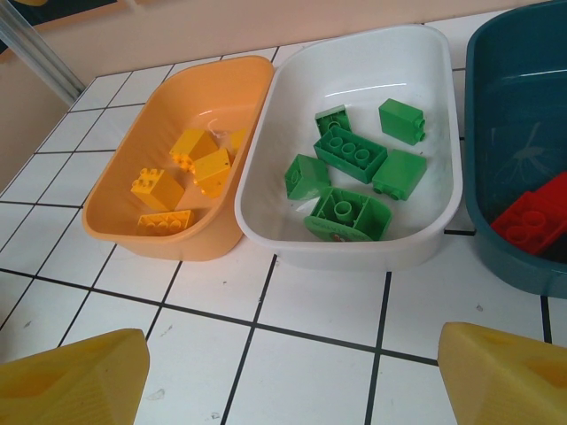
If the teal tub seen at (x=505, y=106) were nudged toward the picture's centre line, which way would it travel, right or left?
(1) right
(2) left
Answer: (2)
Dragging the teal tub seen at (x=505, y=106) to the right in the image: toward the centre or away from the centre?
(1) toward the centre
(2) away from the centre
Answer: (2)
